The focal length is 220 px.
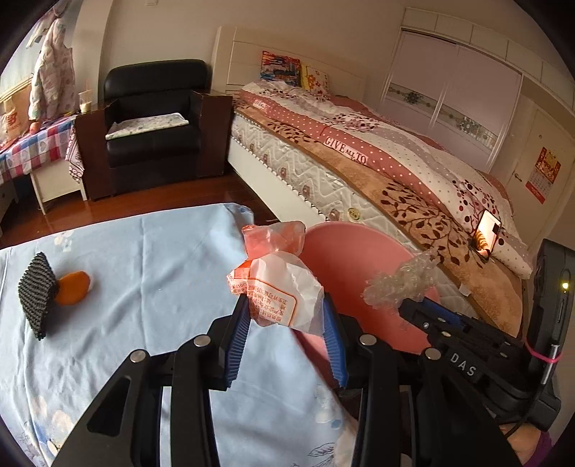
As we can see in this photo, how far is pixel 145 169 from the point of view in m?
1.01

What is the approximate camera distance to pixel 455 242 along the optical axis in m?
0.43

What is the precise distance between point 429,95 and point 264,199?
262.5cm

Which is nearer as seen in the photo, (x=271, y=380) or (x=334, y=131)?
(x=271, y=380)

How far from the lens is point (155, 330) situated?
0.19 meters

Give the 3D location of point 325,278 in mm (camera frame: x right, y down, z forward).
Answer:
(67, 60, 378)

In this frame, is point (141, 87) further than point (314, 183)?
Yes

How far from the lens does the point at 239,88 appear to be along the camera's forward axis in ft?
4.79

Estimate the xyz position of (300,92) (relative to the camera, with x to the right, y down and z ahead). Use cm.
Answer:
(9.7, -105.8, 128.8)

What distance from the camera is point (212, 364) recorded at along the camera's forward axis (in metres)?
0.07

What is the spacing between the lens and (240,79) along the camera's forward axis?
4.610 ft

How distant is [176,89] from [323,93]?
129.4cm

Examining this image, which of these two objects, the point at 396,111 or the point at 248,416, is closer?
the point at 248,416

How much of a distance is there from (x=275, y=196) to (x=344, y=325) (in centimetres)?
93.9

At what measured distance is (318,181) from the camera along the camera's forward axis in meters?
0.74

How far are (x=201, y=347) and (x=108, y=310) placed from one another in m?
0.20

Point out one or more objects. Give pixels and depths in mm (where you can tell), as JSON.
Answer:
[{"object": "orange peel", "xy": [72, 287]}, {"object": "black armchair", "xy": [154, 148], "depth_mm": 965}, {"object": "bed", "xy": [395, 162], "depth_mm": 557}, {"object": "light blue cloth", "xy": [125, 269], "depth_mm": 223}, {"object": "pink bin", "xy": [359, 266], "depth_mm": 364}, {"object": "lit phone", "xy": [487, 230]}]

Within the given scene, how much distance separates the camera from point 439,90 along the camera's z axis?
5.638 feet
